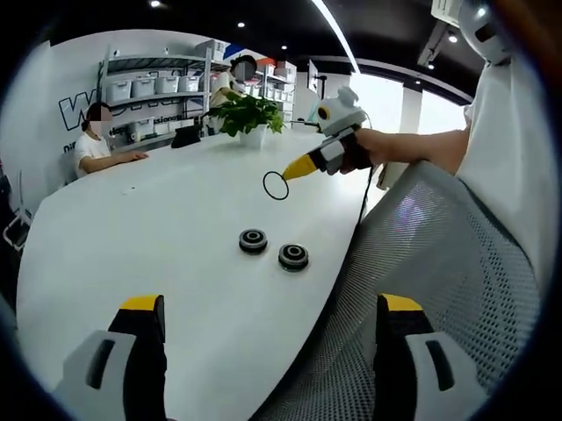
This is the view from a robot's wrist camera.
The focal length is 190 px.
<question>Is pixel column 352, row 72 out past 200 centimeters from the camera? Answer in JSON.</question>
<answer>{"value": true}</answer>
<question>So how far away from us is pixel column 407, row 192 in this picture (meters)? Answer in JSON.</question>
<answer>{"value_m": 0.256}</answer>
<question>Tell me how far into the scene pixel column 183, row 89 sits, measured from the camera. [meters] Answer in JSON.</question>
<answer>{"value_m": 1.801}</answer>
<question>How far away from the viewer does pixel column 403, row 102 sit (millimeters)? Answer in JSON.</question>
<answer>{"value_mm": 3565}</answer>
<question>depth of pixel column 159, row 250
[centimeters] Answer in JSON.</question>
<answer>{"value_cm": 25.9}</answer>
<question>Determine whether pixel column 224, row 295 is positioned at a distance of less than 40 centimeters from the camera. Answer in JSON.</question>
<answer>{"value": true}</answer>
